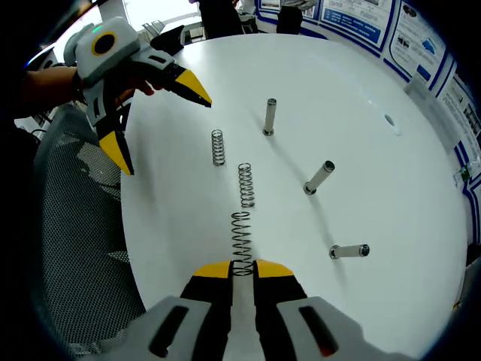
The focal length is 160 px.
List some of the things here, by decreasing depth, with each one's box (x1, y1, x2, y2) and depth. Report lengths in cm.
- silver metal cylinder: [262, 99, 277, 136], 20.9 cm
- silver metal cylinder: [304, 160, 335, 195], 17.1 cm
- silver metal cylinder: [329, 244, 370, 259], 14.4 cm

